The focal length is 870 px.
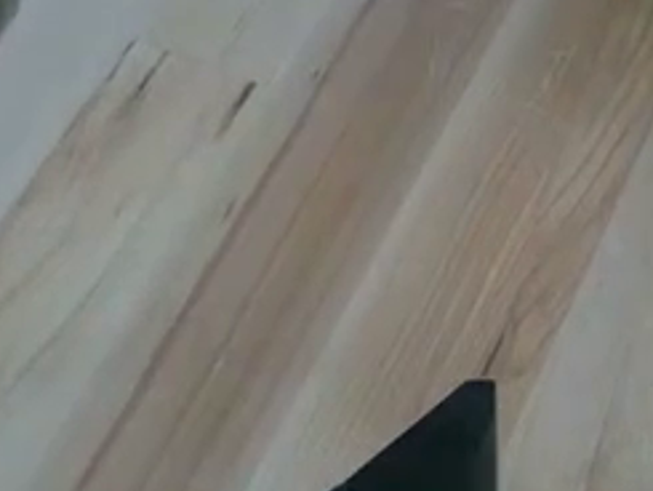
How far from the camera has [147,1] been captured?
24.0cm

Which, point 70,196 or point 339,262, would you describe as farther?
point 70,196

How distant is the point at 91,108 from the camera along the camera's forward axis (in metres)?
0.230

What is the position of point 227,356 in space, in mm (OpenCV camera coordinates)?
(-20, 23, 190)

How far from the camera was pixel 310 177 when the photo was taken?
20.3cm

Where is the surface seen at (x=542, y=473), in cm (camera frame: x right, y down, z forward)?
(4.1, 4.4, 16.0)

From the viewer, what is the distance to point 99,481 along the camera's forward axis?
18.7 centimetres

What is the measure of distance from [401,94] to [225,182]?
0.045 meters

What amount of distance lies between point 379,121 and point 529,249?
0.160 feet

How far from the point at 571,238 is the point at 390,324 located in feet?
0.139

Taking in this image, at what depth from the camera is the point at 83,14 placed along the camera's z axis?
244 millimetres

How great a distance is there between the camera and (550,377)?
0.167m

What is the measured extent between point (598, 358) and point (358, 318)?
0.167 ft

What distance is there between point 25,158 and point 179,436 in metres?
0.085

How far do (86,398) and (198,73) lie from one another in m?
0.083

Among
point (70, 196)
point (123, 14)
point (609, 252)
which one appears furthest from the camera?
point (123, 14)

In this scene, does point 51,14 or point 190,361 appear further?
point 51,14

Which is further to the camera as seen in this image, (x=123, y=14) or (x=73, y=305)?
(x=123, y=14)

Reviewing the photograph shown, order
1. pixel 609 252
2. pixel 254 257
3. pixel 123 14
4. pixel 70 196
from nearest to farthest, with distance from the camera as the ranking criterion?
pixel 609 252 < pixel 254 257 < pixel 70 196 < pixel 123 14

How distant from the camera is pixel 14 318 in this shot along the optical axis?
21.0 centimetres

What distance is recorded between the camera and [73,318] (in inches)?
8.08

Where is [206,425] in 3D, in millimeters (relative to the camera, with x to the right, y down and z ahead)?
(-23, 37, 185)

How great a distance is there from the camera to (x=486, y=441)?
8.7 centimetres
